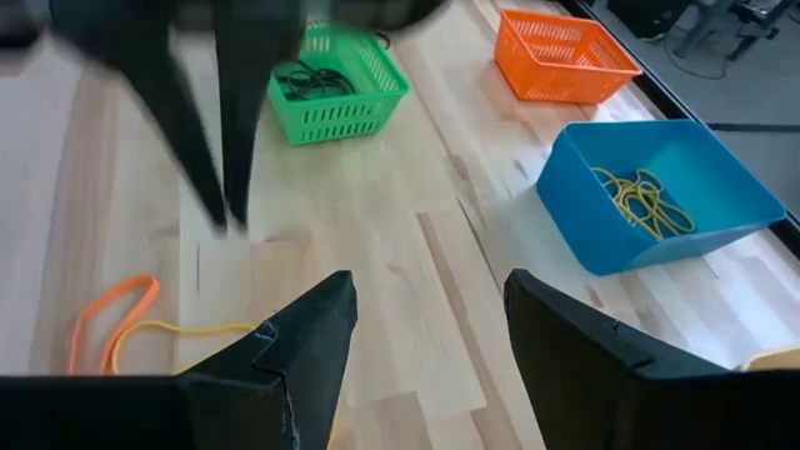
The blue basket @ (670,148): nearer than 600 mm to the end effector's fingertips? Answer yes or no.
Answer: yes
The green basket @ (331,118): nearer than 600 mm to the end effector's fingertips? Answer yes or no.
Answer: yes
